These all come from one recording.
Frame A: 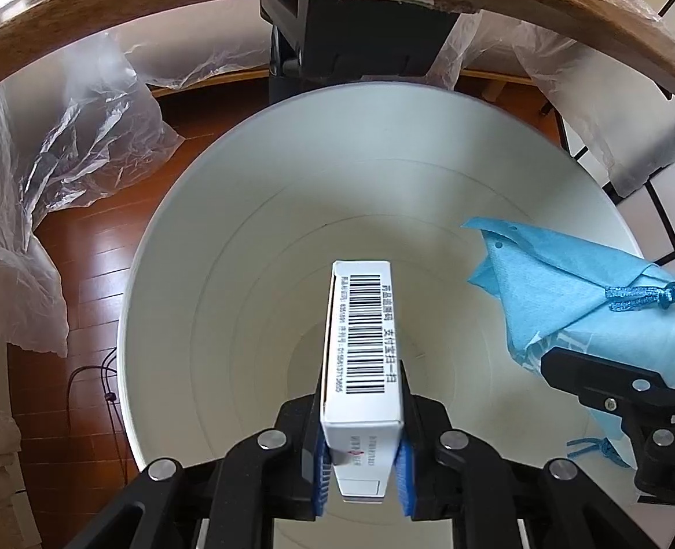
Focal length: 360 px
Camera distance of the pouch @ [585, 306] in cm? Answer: Its depth is about 10.9 centimetres.
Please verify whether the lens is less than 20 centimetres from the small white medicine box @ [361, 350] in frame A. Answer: Yes
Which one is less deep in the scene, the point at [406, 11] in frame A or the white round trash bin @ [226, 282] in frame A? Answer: Closer: the point at [406, 11] in frame A
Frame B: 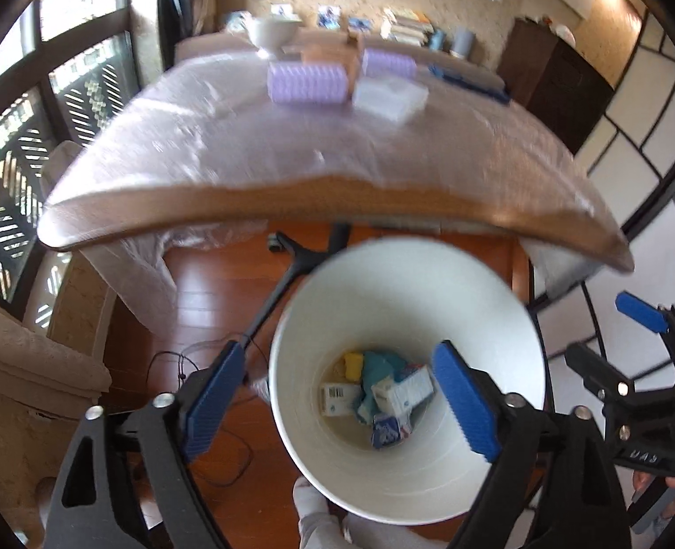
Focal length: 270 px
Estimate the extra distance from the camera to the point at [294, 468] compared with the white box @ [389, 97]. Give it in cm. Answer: About 52.1 centimetres further away.
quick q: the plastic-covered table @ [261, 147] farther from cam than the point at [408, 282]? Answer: No
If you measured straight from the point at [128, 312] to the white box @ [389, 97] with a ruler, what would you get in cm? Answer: Approximately 117.6 centimetres.
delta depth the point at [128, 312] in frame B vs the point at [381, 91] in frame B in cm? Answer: I'd say 66.8 centimetres.
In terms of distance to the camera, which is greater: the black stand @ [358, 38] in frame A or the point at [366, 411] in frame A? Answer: The black stand @ [358, 38] in frame A is more distant.
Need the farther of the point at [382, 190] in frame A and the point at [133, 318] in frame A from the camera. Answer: Farther: the point at [382, 190] in frame A
